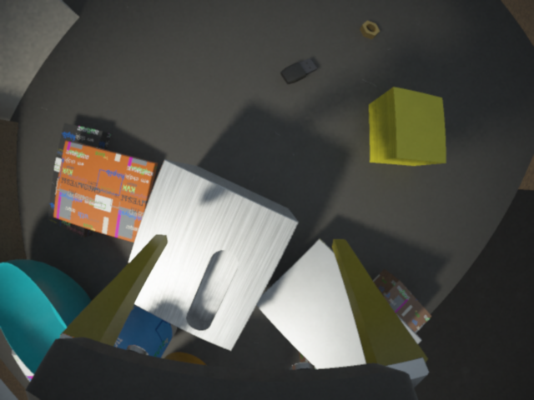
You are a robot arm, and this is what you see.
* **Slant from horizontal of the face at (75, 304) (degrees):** 74
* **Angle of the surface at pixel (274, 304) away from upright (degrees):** 65
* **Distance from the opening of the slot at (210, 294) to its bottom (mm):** 13
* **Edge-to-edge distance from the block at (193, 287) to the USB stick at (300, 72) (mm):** 96
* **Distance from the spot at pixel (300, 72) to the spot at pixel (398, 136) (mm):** 96
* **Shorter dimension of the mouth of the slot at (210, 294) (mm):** 17
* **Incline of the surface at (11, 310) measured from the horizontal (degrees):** 75
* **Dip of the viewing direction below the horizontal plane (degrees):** 86
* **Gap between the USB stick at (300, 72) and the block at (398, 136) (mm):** 56
